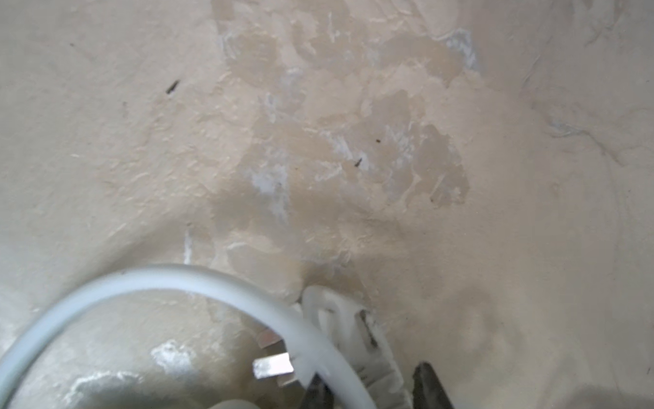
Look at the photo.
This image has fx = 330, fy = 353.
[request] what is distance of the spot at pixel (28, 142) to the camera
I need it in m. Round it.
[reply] I'd estimate 0.12 meters.
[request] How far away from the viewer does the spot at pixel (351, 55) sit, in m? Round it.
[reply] 0.13 meters or so.
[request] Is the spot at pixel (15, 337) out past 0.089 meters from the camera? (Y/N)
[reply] Y
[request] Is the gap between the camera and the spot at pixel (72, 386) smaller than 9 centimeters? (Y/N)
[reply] N
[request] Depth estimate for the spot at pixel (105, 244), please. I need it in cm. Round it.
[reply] Estimated at 13 centimeters.
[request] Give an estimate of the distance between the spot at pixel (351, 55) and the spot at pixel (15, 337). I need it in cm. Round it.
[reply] My estimate is 15 centimeters.
